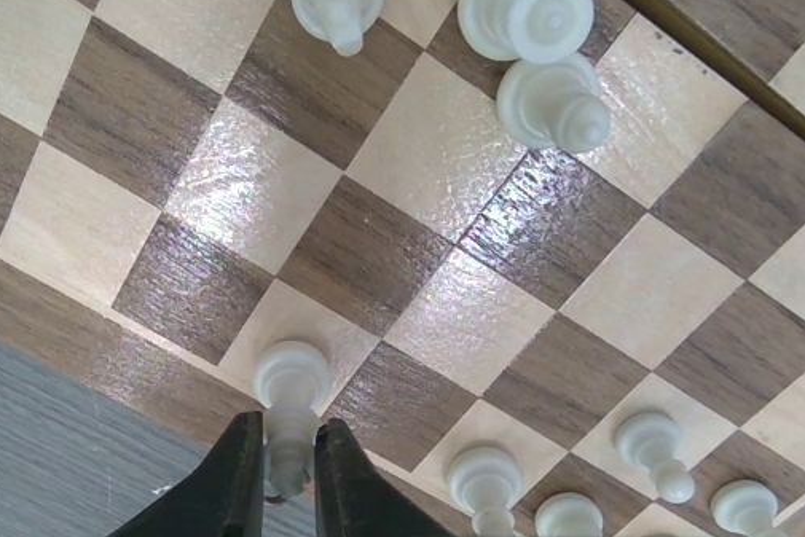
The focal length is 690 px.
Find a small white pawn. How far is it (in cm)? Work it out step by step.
Pixel: (649, 435)
Opposite edges: (627, 419), (694, 486)
Size in the image = √((694 − 627)² + (486 − 419)²) = 95 px
Actual size ≈ 2.2 cm
Depth = focal length × actual size / size in the image = 690 × 2.2 / 95 = 16.0 cm
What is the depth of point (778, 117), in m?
0.14
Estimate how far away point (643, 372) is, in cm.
17.1
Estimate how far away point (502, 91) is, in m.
0.14
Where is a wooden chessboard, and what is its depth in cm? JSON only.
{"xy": [171, 192], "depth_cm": 15.7}
